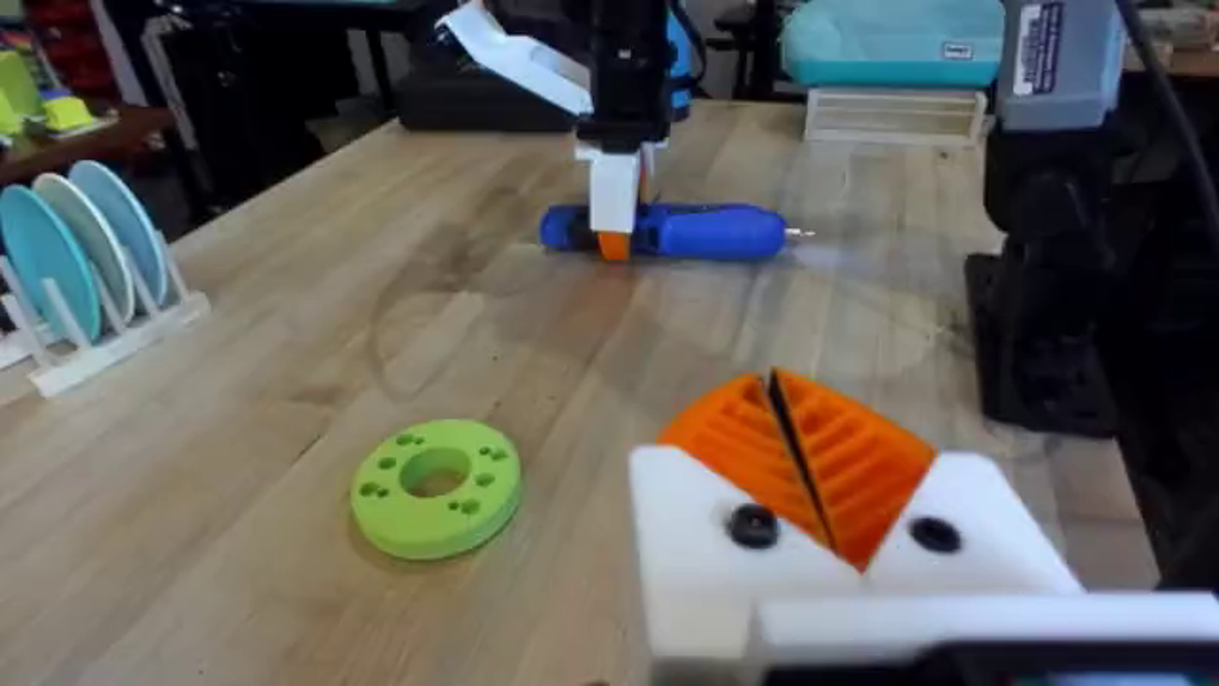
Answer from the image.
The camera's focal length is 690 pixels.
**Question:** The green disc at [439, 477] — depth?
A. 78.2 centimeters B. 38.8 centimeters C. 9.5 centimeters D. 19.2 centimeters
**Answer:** B

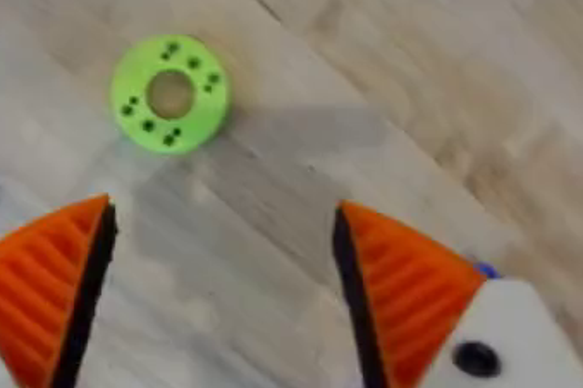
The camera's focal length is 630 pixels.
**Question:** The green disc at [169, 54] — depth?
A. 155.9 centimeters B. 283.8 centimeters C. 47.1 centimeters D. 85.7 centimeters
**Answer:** C

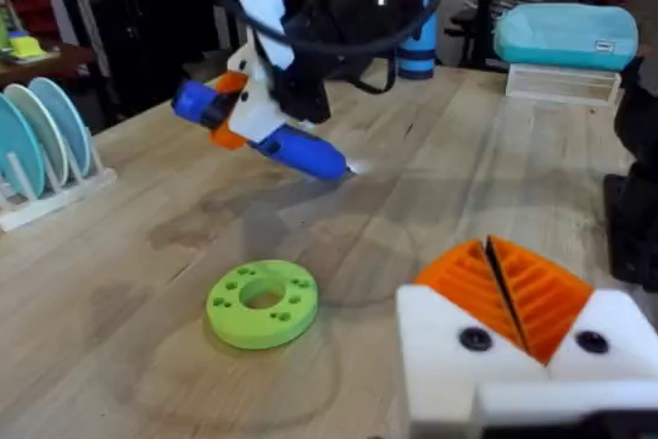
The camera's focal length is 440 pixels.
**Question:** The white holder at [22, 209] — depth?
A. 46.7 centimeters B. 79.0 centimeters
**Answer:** A

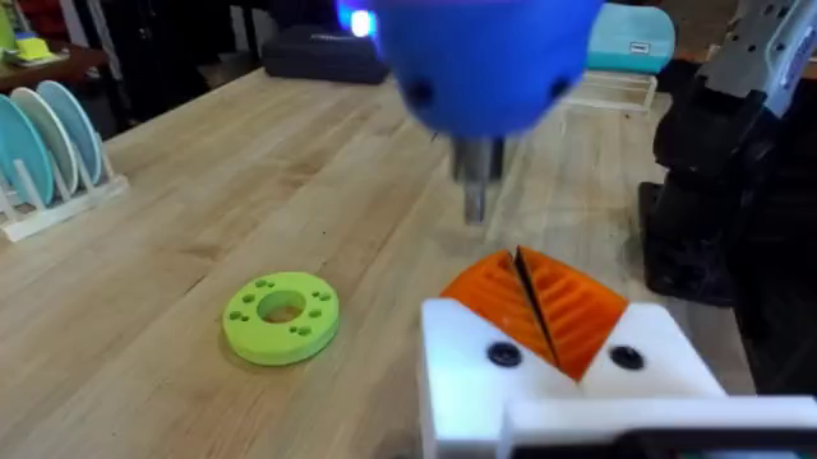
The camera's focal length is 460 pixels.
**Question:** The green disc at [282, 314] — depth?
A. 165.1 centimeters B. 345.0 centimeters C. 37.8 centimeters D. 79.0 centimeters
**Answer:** C

